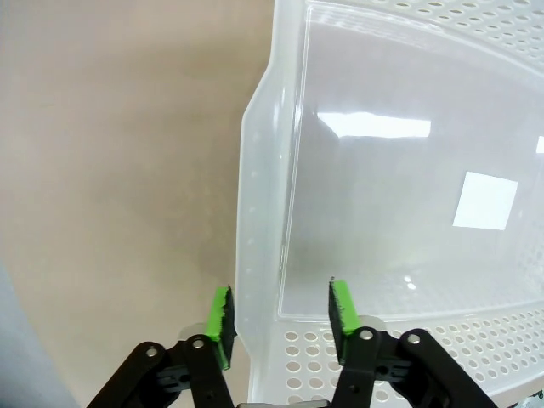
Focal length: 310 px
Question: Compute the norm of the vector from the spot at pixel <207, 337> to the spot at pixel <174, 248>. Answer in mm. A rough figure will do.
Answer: 84

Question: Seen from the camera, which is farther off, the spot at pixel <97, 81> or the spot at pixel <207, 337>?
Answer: spot at pixel <97, 81>

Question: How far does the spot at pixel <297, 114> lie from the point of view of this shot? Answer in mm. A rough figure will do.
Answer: 152

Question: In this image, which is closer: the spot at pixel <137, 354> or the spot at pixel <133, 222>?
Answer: spot at pixel <137, 354>

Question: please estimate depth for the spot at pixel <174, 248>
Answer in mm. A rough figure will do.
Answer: 175

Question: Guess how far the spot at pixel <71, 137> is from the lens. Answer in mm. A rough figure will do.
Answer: 147

